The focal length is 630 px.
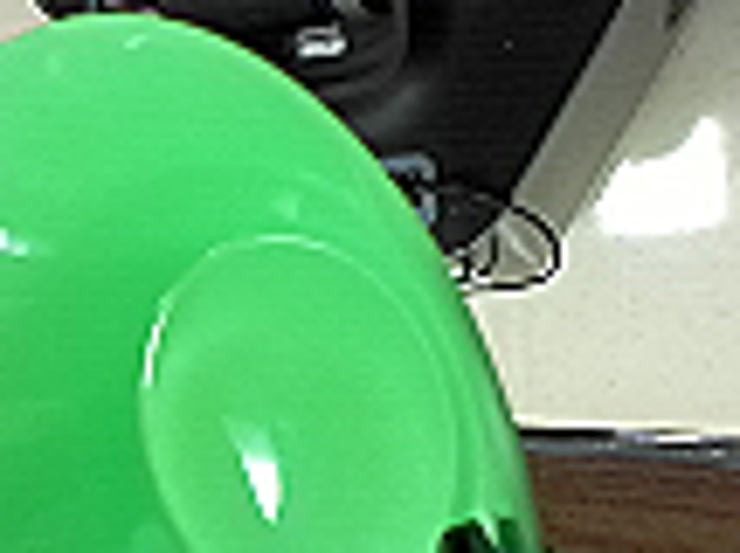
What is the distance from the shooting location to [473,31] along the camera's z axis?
0.41 m

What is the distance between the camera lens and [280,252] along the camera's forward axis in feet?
0.55

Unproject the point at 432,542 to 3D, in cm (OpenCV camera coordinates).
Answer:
(1.5, 6.5, 15.3)

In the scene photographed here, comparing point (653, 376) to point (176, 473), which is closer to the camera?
point (176, 473)

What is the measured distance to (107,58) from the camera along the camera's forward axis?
0.15 m

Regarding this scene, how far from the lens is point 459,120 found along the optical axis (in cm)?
42.9

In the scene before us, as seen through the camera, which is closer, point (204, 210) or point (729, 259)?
point (204, 210)

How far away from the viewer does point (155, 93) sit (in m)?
0.15

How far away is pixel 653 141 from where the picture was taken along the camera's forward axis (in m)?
0.68

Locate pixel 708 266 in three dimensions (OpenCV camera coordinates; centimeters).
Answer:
(37.9, -1.2, 68.2)

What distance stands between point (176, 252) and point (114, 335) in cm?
3.3

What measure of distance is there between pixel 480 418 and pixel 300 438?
2.81 inches

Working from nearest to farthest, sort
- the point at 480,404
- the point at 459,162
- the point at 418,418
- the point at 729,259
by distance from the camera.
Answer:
1. the point at 480,404
2. the point at 418,418
3. the point at 459,162
4. the point at 729,259

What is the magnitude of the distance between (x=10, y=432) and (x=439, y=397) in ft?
0.41

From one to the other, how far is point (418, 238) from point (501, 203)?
32.2cm

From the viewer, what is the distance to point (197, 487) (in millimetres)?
183

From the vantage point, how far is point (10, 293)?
0.585 ft

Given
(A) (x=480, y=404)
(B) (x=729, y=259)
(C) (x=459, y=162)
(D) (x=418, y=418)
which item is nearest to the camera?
(A) (x=480, y=404)

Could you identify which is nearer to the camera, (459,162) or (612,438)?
(459,162)

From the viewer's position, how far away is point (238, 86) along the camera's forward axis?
136 mm

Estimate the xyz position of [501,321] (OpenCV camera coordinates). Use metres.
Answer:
(0.174, 0.059, 0.819)

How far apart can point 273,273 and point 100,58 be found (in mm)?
65
